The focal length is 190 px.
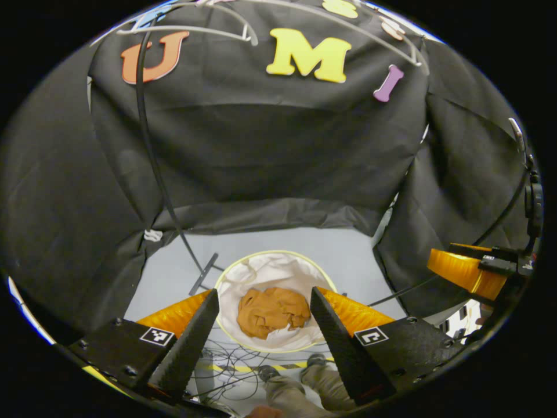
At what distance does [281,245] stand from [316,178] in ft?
1.873

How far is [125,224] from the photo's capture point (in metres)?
0.835

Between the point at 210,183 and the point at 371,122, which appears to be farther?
the point at 210,183

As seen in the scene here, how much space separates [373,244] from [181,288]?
1374mm

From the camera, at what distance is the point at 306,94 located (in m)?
0.576

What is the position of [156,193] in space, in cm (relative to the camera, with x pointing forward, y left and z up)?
(88.7, 68.6, 10.8)

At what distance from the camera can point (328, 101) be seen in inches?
23.93

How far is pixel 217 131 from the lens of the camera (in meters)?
0.654

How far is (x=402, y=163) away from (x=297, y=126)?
56.2 centimetres

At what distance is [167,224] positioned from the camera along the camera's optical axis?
109.4 cm

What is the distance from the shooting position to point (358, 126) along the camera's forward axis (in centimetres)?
69.0

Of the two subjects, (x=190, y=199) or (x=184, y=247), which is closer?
(x=190, y=199)

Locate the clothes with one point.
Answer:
(271, 312)

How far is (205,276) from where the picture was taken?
1.063 meters

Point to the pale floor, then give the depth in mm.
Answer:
(343,247), 1213 mm

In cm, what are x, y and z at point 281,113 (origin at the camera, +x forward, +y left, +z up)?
(63.4, -1.8, 42.1)

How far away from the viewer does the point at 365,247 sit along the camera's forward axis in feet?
3.966

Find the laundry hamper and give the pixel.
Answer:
[268, 264]

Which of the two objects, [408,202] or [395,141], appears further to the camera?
[408,202]

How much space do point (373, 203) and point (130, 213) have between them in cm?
143.2
